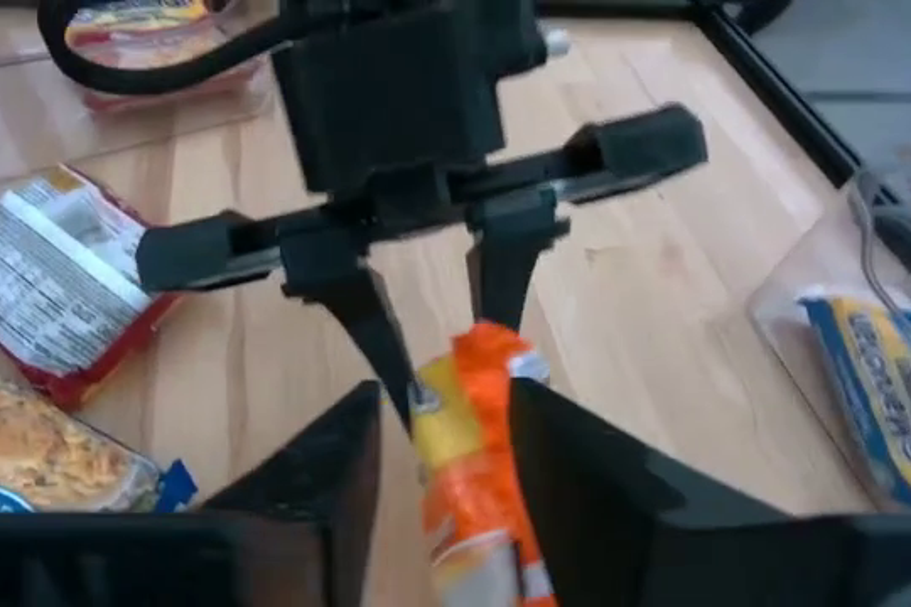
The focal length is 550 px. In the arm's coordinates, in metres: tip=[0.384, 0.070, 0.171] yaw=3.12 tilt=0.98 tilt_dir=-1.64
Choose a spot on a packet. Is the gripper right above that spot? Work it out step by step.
Packet: pixel (37, 275)
Going straight down, the gripper lands at: (388, 566)
Error right in the picture: about -0.184 m
Error up in the picture: about 0.125 m
Picture right, in the arm's axes = (cos(yaw), sin(yaw)) = (cos(3.12), sin(3.12)) = (-1.000, 0.022)
Picture up, in the arm's axes = (-sin(yaw), cos(yaw)) = (-0.022, -1.000)
Move = error right * picture right + error up * picture up = -0.184 * (-1.000, 0.022) + 0.125 * (-0.022, -1.000) = (0.181, -0.129) m
Goal = tip + move = (0.384, 0.070) + (0.181, -0.129) = (0.565, -0.059) m
Distance to move = sqrt(0.181^2 + (-0.129)^2) = 0.222 m
Lined up (within 0.02 m)? 0.222 >= 0.02, so no
